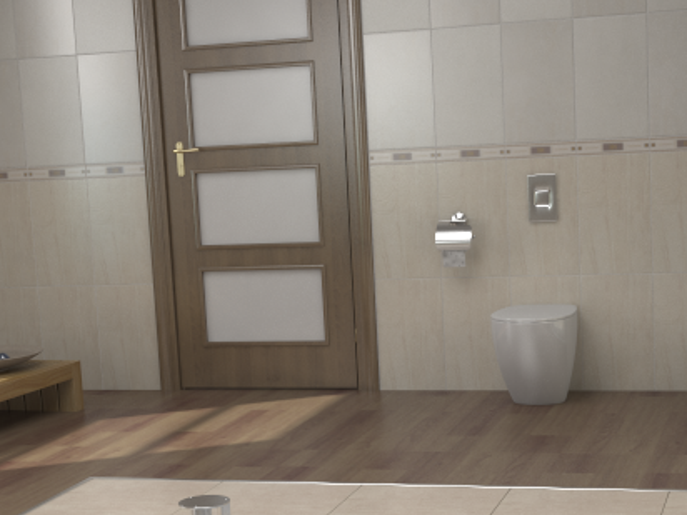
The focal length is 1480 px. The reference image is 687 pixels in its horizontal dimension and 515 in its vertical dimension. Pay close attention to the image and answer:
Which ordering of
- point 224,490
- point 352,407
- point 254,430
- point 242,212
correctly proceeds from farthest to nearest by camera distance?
point 242,212
point 352,407
point 254,430
point 224,490

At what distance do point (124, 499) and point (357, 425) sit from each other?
128cm

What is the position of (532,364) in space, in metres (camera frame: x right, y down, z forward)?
(0.76, 0.43, 5.94)

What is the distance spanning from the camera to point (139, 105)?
6824 mm

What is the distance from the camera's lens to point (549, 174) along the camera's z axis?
6.30 metres

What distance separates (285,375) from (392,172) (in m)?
1.06

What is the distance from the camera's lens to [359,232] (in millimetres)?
6561

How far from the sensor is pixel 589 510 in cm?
440

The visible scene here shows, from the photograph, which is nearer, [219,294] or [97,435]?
[97,435]

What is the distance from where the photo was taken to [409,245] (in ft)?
21.4

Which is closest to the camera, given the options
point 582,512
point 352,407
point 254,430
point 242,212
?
point 582,512

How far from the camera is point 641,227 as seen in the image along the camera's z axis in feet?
20.4

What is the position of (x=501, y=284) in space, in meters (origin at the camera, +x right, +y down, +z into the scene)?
(0.68, 0.12, 6.41)

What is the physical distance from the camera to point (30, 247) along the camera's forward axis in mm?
7063

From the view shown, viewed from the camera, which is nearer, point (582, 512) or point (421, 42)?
point (582, 512)

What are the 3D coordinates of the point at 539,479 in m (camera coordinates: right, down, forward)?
(0.64, 0.73, 4.82)

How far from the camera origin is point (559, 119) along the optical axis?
6267 millimetres

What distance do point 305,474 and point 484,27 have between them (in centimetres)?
225

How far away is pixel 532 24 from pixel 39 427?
267 cm

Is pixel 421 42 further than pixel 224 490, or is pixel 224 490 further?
pixel 421 42

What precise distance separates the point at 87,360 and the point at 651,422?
2788 millimetres

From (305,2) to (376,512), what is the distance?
2.82m

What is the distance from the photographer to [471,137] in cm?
639
